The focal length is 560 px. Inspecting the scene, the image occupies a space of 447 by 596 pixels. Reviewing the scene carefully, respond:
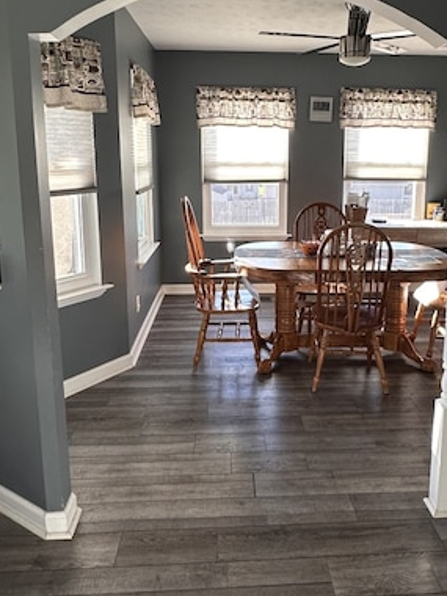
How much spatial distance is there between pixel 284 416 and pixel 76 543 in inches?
54.9

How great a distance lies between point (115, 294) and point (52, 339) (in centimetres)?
166

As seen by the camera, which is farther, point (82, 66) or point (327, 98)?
point (327, 98)

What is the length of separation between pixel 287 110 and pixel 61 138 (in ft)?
9.46

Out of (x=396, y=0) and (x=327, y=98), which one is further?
(x=327, y=98)

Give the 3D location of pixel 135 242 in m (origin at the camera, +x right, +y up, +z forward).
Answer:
(-0.65, 0.45, 4.33)

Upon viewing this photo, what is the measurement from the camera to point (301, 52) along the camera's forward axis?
5.39m

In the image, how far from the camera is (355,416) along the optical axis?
11.1 feet

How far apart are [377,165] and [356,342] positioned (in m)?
2.91

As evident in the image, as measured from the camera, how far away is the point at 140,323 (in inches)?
183

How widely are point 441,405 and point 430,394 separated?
139 centimetres

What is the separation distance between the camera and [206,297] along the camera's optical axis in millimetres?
4201

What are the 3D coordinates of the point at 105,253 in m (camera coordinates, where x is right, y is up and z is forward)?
(-0.77, 0.32, 3.84)

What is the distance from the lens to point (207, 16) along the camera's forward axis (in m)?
4.01

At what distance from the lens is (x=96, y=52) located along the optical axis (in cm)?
334

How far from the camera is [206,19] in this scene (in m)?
4.11

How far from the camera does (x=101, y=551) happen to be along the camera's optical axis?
7.78 feet

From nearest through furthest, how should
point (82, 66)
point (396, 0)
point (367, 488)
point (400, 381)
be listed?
point (396, 0), point (367, 488), point (82, 66), point (400, 381)

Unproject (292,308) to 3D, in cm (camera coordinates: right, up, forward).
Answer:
(51, -5, 405)

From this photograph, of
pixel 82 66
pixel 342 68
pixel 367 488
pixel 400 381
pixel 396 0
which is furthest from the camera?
pixel 342 68

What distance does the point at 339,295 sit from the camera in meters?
3.60

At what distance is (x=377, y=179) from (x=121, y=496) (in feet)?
14.4

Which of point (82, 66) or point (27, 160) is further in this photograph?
point (82, 66)
